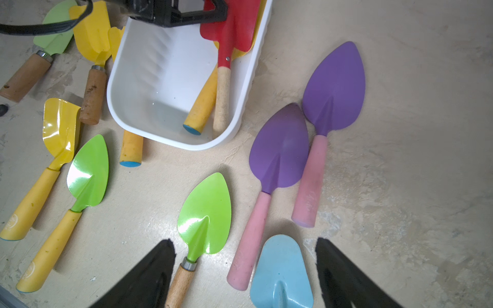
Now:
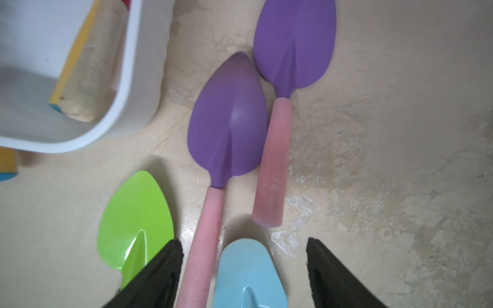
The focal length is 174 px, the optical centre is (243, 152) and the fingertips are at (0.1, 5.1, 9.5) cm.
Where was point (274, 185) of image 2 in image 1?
[311, 196]
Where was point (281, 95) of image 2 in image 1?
[320, 133]
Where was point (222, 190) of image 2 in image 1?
[270, 195]
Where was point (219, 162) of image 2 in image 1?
[269, 175]
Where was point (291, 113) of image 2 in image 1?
[326, 146]
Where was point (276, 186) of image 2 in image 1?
[312, 197]
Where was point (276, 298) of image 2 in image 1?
[303, 294]
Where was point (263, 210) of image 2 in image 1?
[300, 212]
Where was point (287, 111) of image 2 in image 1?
[324, 145]
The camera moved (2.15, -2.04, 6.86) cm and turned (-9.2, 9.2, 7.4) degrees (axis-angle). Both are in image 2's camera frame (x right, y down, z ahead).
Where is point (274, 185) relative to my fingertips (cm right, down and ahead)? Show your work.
In image 1: (311, 196)
Lens distortion: small, but non-square pixels can throw off triangulation
Estimated depth: about 14.3 cm
Right of the camera = (x - centre x) * depth / focal length = (274 - 243) * 14.3 / 174 = 2.5 cm
Down from the camera = (y - centre y) * depth / focal length = (185 - 152) * 14.3 / 174 = 2.7 cm
Offset = (right, down, depth) - fingertips = (2.5, 2.7, 14.3) - (0.1, 5.1, 9.5) = (2.4, -2.4, 4.8) cm
Would closing now pinch that exact spot? no
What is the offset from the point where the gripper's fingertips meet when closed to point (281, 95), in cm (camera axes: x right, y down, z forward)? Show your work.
In image 1: (320, 133)
Lens distortion: small
Without the rotation = (320, 133) rotated by (9.2, -9.2, -7.4) degrees = (286, 98)
Disparity in x = 286 - 281 = 5 px, too small to triangulate
Estimated depth: about 16.4 cm
Right of the camera: about 3.6 cm
Down from the camera: about -5.0 cm
Offset = (right, down, depth) - fingertips = (3.6, -5.0, 16.4) - (0.1, 5.1, 9.5) = (3.5, -10.1, 6.9) cm
Would closing now pinch that exact spot? no
